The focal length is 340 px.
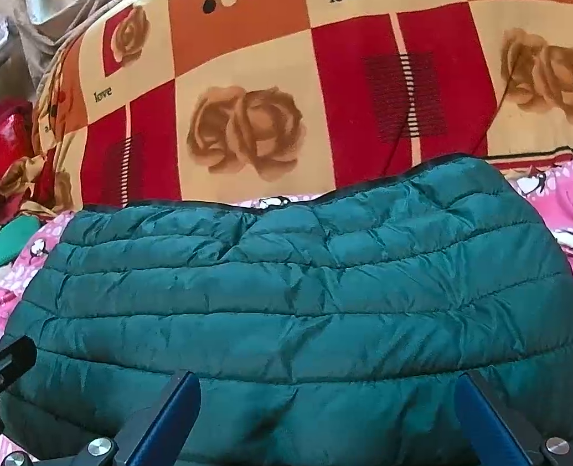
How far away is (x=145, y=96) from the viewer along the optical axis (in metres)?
0.596

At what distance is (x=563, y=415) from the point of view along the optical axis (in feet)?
0.321

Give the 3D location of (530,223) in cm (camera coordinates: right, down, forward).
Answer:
(16.0, -1.2, 18.5)

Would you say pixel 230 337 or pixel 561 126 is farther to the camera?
pixel 561 126

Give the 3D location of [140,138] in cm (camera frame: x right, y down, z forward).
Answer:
(-28.4, -19.0, 60.6)

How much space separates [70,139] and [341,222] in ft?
2.363

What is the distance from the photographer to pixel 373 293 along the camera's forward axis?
18.6 centimetres

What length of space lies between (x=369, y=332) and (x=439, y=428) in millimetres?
60

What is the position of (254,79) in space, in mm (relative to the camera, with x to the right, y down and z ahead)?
(-56, -250, 514)

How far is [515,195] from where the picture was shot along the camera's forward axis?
0.709ft

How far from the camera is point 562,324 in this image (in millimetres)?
125

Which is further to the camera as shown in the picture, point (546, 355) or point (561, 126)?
point (561, 126)

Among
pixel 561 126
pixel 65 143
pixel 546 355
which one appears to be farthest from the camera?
pixel 65 143

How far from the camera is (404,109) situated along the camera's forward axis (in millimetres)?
453

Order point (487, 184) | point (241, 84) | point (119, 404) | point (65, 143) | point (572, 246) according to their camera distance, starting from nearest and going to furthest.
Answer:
1. point (119, 404)
2. point (487, 184)
3. point (572, 246)
4. point (241, 84)
5. point (65, 143)

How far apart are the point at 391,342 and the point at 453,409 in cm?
4.5

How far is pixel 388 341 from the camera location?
0.153m

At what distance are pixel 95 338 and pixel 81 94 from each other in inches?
26.96

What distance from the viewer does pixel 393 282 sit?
189 mm

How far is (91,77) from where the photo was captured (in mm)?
619

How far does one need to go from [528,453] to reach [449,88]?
19.65 inches

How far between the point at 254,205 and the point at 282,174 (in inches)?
2.47

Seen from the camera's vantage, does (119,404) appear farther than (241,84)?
No
